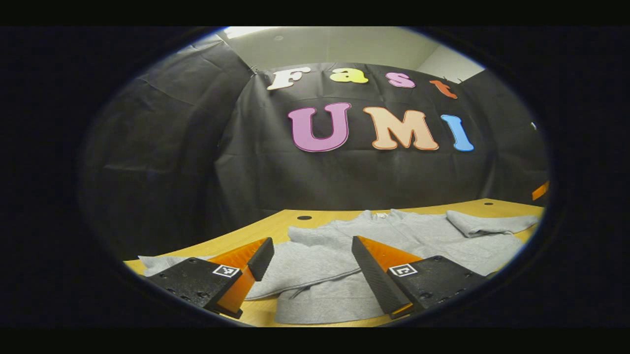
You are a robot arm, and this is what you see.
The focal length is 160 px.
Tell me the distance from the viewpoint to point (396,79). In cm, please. 69.6 cm
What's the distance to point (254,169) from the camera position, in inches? 31.6 in
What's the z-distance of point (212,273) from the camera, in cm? 5.7 cm
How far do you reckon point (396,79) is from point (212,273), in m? 1.174 m
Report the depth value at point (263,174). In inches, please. 31.5 in
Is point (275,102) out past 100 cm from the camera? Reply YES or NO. NO
